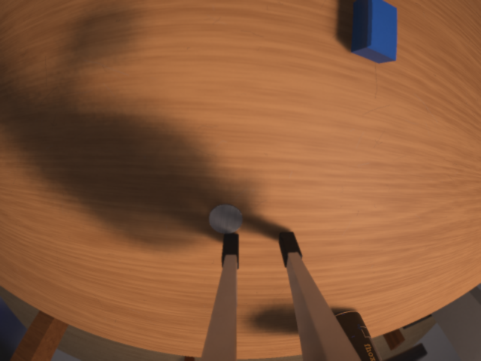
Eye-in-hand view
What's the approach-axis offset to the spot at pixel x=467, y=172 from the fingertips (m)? 0.007 metres
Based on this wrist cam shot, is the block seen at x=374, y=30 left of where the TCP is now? nope
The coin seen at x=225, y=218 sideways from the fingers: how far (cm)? left: 2.0 centimetres
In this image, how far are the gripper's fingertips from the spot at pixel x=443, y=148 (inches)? 6.2 inches
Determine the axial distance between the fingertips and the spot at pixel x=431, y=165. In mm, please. 5 millimetres
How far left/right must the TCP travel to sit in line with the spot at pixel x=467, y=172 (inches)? right: 8.0 inches
